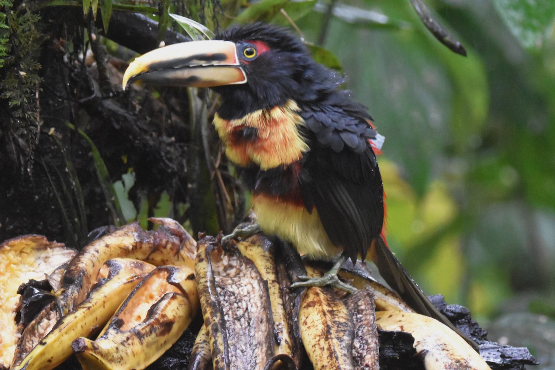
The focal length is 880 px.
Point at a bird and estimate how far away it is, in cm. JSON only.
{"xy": [293, 146], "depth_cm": 74.9}
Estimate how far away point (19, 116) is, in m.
0.71
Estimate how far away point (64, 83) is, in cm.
78.7
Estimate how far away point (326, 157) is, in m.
0.76
